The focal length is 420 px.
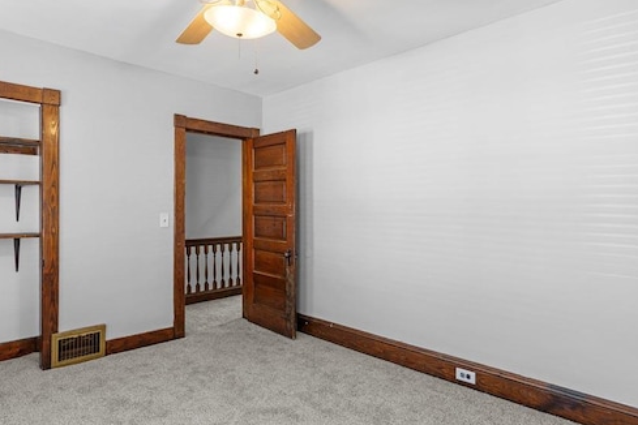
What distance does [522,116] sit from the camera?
285 centimetres

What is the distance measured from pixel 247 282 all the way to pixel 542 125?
3226 millimetres

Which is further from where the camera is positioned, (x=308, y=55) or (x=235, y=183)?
(x=235, y=183)

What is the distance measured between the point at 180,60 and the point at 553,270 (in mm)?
3290

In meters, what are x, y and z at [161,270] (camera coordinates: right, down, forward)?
(-1.50, 0.55, 3.87)

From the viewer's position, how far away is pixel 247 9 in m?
1.94

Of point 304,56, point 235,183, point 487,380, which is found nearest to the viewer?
point 487,380

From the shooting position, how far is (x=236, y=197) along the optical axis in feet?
20.8

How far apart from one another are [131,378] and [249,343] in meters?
1.15

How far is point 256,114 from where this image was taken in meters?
4.72

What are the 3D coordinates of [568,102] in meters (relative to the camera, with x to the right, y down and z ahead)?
(1.51, -0.67, 2.66)

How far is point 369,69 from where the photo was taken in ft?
12.2

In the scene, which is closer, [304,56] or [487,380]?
[487,380]

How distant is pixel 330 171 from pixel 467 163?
1.36 meters

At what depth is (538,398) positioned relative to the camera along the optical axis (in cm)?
275

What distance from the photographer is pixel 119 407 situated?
256cm

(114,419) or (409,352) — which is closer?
(114,419)

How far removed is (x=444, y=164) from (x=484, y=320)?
1.16 meters

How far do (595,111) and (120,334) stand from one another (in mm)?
3899

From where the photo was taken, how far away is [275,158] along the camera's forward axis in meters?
4.26

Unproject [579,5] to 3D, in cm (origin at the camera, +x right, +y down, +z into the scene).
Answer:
(155, -124, 261)

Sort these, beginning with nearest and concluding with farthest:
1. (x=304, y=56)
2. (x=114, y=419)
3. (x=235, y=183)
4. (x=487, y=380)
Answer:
(x=114, y=419)
(x=487, y=380)
(x=304, y=56)
(x=235, y=183)

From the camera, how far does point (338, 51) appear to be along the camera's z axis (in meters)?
3.43
